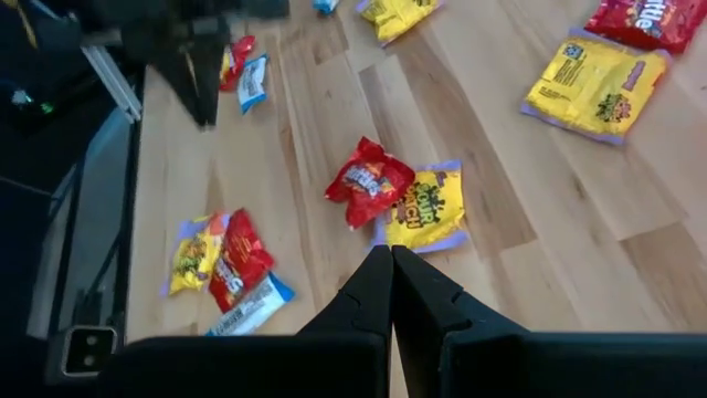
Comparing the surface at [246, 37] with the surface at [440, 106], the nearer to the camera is the surface at [440, 106].
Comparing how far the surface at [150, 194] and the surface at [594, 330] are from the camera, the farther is the surface at [150, 194].
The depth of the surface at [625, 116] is 10.1 inches.
